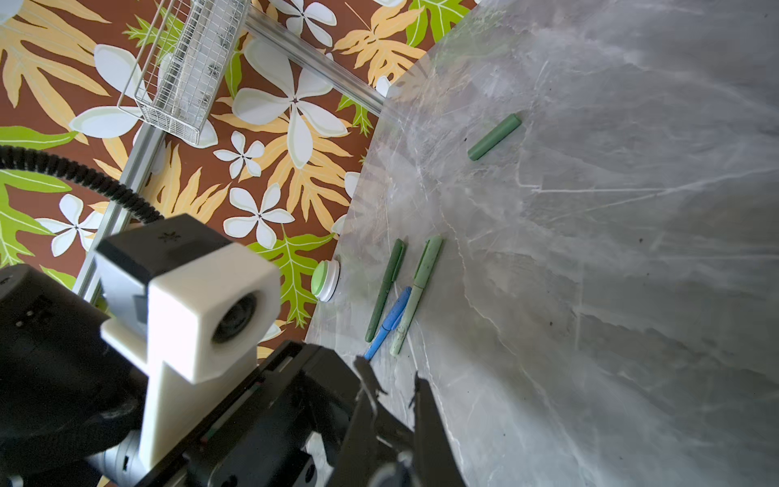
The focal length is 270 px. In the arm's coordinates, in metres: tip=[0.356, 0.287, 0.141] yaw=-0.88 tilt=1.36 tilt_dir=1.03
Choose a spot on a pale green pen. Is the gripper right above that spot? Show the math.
Pale green pen: at (417, 295)
Where the gripper would land: (584, 431)
Gap right in the image ≈ -0.119 m
Gap up in the image ≈ 0.134 m
Image right, in the arm's axes = (cos(yaw), sin(yaw)) = (cos(-0.88), sin(-0.88)) = (0.637, -0.771)
Image up, in the arm's axes = (-sin(yaw), cos(yaw)) = (0.771, 0.637)
Move = gap right × image right + gap up × image up = -0.119 × (0.637, -0.771) + 0.134 × (0.771, 0.637) = (0.028, 0.177) m
Target = tip + move = (0.356, 0.287) + (0.028, 0.177) = (0.384, 0.464) m
Distance to move = √(0.028² + 0.177²) = 0.179 m
Lined up (within 0.02 m)? 0.179 ≥ 0.02, so no
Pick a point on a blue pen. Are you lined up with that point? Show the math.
Blue pen: at (390, 323)
Where the gripper would land: (584, 431)
Gap right in the image ≈ -0.172 m
Gap up in the image ≈ 0.124 m
Image right, in the arm's axes = (cos(yaw), sin(yaw)) = (cos(-0.88), sin(-0.88)) = (0.637, -0.771)
Image up, in the arm's axes = (-sin(yaw), cos(yaw)) = (0.771, 0.637)
Move = gap right × image right + gap up × image up = -0.172 × (0.637, -0.771) + 0.124 × (0.771, 0.637) = (-0.014, 0.212) m
Target = tip + move = (0.356, 0.287) + (-0.014, 0.212) = (0.342, 0.499) m
Distance to move = √((-0.014)² + 0.212²) = 0.212 m
Lined up (within 0.02 m)? 0.212 ≥ 0.02, so no
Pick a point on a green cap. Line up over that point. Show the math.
Green cap: at (495, 137)
Where the gripper would land: (584, 431)
Gap right in the image ≈ 0.028 m (as if seen from straight overhead; perspective puts the point's pixel left of the landing spot)
Gap up in the image ≈ 0.230 m
Image right, in the arm's axes = (cos(yaw), sin(yaw)) = (cos(-0.88), sin(-0.88)) = (0.637, -0.771)
Image up, in the arm's axes = (-sin(yaw), cos(yaw)) = (0.771, 0.637)
Move = gap right × image right + gap up × image up = 0.028 × (0.637, -0.771) + 0.230 × (0.771, 0.637) = (0.195, 0.125) m
Target = tip + move = (0.356, 0.287) + (0.195, 0.125) = (0.551, 0.412) m
Distance to move = √(0.195² + 0.125²) = 0.232 m
Already lined up (within 0.02 m)? 0.232 ≥ 0.02, so no
